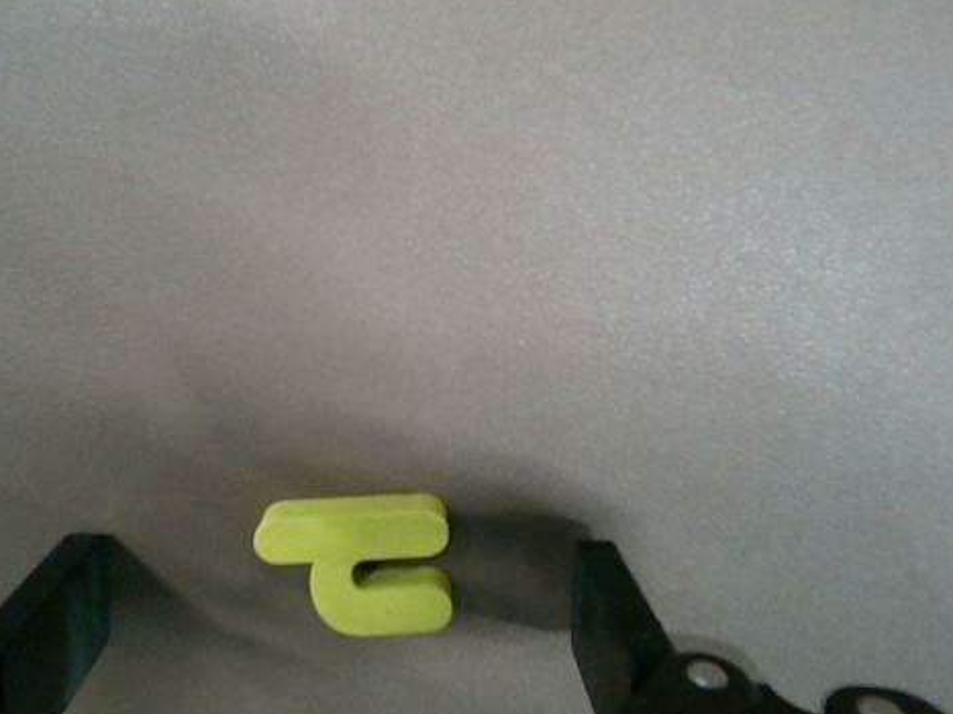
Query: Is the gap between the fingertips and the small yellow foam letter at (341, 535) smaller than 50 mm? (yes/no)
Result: yes
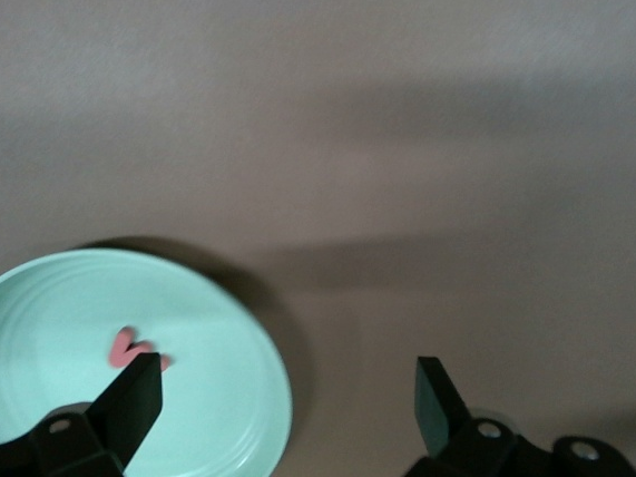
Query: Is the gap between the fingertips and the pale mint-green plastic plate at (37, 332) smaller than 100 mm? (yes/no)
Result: no
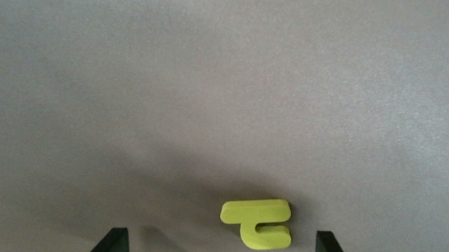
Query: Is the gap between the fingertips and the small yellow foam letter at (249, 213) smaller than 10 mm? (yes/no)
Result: no
